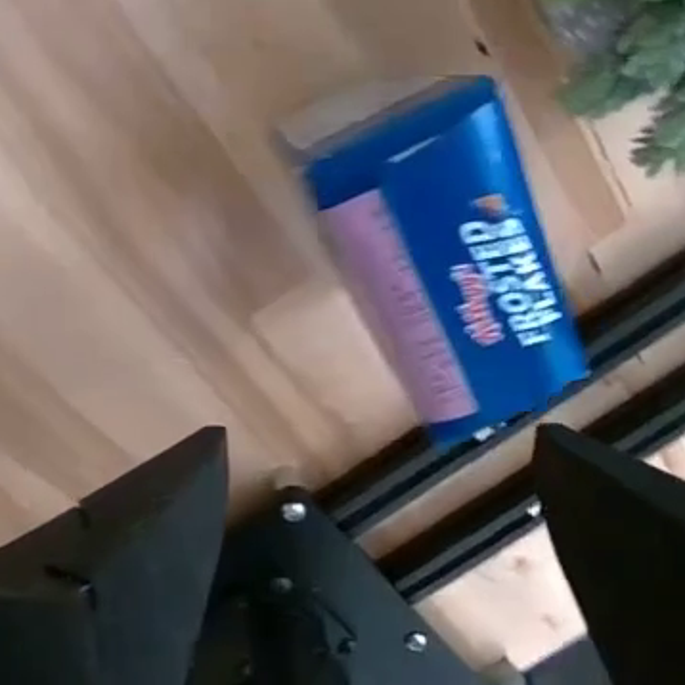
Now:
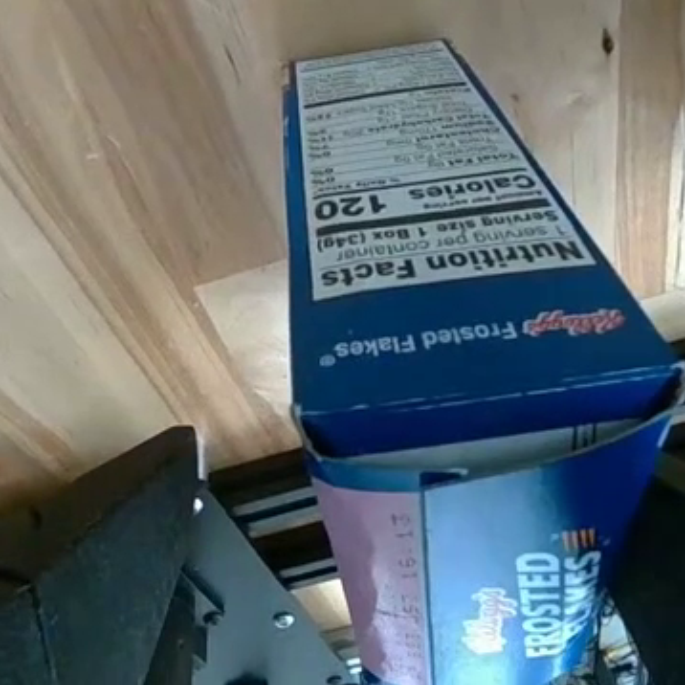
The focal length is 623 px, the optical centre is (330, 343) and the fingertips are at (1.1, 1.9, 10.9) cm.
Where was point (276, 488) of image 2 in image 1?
[365, 488]
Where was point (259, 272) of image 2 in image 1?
[297, 289]
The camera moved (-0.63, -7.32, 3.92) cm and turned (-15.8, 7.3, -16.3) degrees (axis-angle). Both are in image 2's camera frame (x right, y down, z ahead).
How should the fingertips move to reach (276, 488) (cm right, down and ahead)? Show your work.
In image 1: (365, 488)
Lens distortion: small
With the camera's turn undone = (365, 488) rotated by (15.8, -7.3, 16.3) degrees = (269, 309)
Disparity in y = 309 - 488 = -179 px
Pixels from centre = 309 - 343 = -34 px
Depth = (focal length * move down - pixels from centre * move ahead) / disparity = (623 * (-7.32) - (-34) * 3.92) / (-179) = (-4560.36 - (-133.28)) / (-179) = -4427.08 / (-179) = 24.7 cm
Right of the camera = (x - centre x) * depth / focal length = (276 - 330) * 24.7 / 623 = -2.1 cm
Down from the camera = (y - centre y) * depth / focal length = (488 - 343) * 24.7 / 623 = 5.7 cm
Offset = (right, down, depth) - fingertips = (-2.1, 5.7, 24.7) - (1.1, 1.9, 10.9) = (-3.2, 3.8, 13.8) cm
Would the fingertips close on that exact spot? no
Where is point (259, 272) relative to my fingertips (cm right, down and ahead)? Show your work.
In image 1: (297, 289)
Lens distortion: small
With the camera's turn undone = (297, 289) rotated by (15.8, -7.3, 16.3) degrees = (256, 87)
Disparity in y = 87 - 272 = -185 px
Pixels from centre = 87 - 343 = -256 px
Depth = (focal length * move down - pixels from centre * move ahead) / disparity = (623 * (-7.32) - (-256) * 3.92) / (-185) = (-4560.36 - (-1003.52)) / (-185) = -3556.84 / (-185) = 19.2 cm
Right of the camera = (x - centre x) * depth / focal length = (259 - 330) * 19.2 / 623 = -2.2 cm
Down from the camera = (y - centre y) * depth / focal length = (272 - 343) * 19.2 / 623 = -2.2 cm
Offset = (right, down, depth) - fingertips = (-2.2, -2.2, 19.2) - (1.1, 1.9, 10.9) = (-3.3, -4.1, 8.3) cm
Would the fingertips close on that exact spot? no
